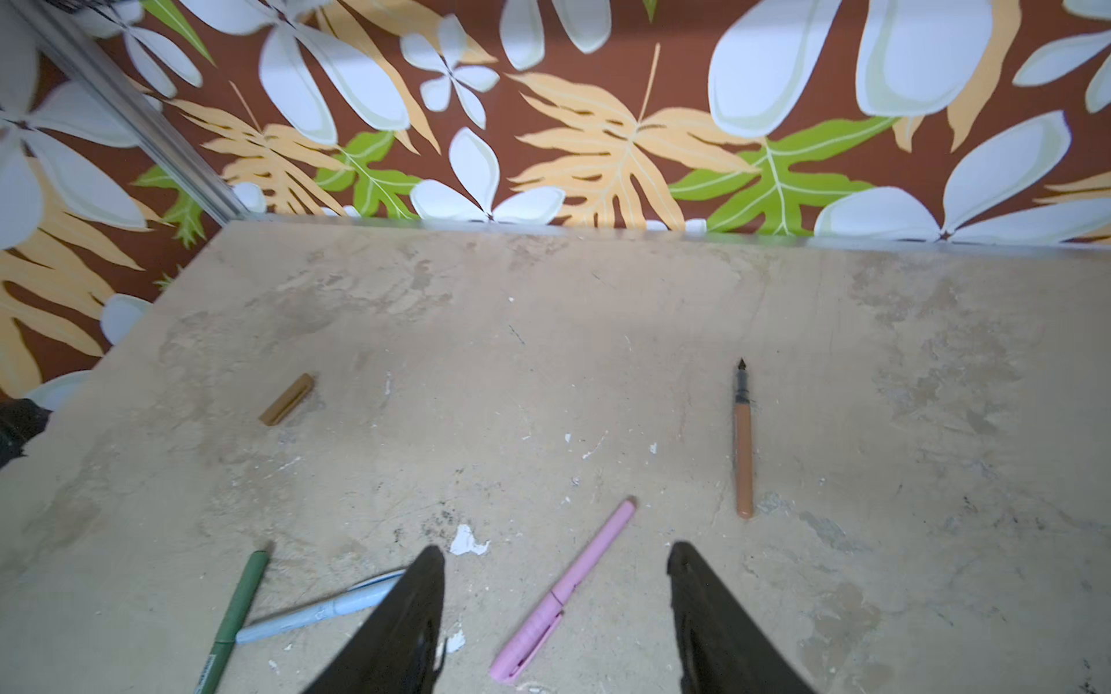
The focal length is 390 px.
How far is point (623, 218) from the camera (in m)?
0.478
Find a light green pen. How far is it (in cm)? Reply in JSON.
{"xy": [256, 565], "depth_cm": 31.4}
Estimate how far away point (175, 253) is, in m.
0.603
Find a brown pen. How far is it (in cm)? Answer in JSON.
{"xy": [742, 435], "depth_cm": 30.1}
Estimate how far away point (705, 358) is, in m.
0.351
